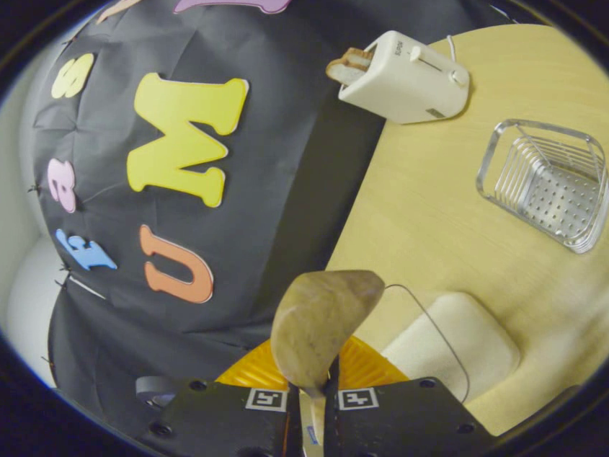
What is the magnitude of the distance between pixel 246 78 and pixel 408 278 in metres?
0.57

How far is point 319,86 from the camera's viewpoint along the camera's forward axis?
434mm

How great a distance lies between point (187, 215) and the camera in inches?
24.52

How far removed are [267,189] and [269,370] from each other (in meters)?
0.53

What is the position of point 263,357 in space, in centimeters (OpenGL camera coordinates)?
(-2.1, -7.2, -9.6)

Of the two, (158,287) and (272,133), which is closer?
(272,133)

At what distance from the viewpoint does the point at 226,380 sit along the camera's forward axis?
0.07 m

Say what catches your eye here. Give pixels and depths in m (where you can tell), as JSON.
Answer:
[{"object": "wire chopstick holder", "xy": [544, 184]}, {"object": "spoon", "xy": [321, 325], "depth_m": 0.079}, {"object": "rice container", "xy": [450, 344]}, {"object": "white toaster", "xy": [400, 76], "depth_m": 0.244}]

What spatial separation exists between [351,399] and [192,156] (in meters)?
0.62

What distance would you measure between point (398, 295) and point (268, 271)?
45.6 cm

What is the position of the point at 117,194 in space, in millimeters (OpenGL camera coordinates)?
(-612, 121, -569)

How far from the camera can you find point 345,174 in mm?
586

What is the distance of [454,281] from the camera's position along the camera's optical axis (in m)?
0.27

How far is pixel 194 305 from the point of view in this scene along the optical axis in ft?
2.60

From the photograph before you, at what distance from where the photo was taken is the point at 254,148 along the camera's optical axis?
1.699 feet

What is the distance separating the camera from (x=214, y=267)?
71.2 centimetres

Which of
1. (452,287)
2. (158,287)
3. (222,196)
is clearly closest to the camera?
(452,287)
